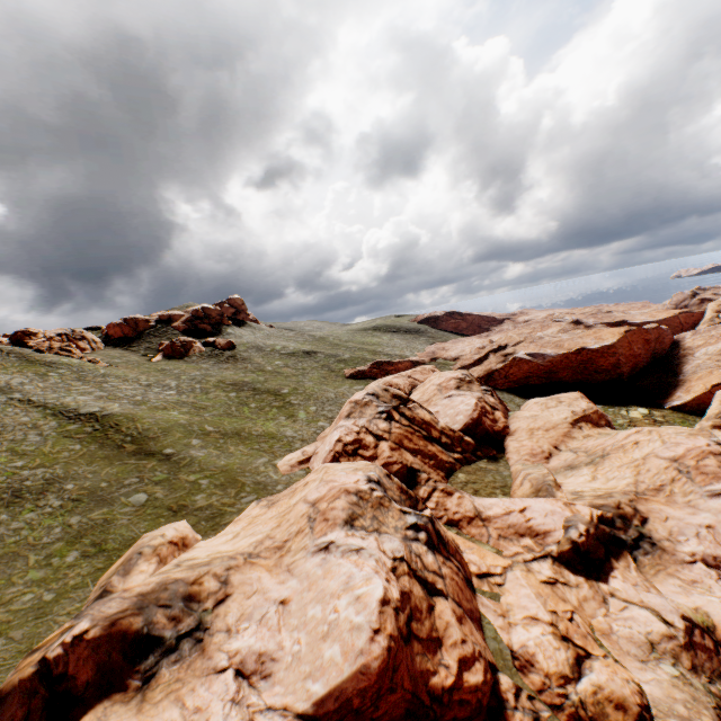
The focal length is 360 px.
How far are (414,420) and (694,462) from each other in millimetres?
21740

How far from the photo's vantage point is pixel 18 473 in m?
27.6

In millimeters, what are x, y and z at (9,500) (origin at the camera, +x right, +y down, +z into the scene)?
(-24366, 9739, 25031)

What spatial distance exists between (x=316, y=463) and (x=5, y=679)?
22.1m

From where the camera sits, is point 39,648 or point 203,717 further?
point 39,648

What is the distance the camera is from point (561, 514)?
2573cm

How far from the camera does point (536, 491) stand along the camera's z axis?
2909cm

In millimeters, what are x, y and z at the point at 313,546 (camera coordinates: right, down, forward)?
(-2411, 9616, 18594)

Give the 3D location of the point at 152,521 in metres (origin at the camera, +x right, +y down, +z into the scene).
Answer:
(-14.58, 11.26, 25.28)

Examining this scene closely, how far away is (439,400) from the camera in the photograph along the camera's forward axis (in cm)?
4616

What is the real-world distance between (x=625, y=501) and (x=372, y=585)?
22636mm

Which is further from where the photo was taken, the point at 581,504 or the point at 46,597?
the point at 581,504

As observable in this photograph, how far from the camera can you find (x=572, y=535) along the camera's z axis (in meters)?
23.7

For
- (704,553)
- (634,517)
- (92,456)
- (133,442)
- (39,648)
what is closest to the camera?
(39,648)

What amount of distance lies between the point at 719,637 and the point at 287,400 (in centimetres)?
4301

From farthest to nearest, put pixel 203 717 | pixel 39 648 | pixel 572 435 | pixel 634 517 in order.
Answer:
pixel 572 435, pixel 634 517, pixel 39 648, pixel 203 717

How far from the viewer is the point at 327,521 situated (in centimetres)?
1967

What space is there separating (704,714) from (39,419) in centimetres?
5019

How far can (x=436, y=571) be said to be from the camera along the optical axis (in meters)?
17.7

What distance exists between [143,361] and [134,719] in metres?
56.0

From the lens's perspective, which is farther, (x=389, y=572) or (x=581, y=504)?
(x=581, y=504)

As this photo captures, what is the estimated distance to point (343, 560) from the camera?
54.4 ft

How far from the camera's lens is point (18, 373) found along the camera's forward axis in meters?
43.2
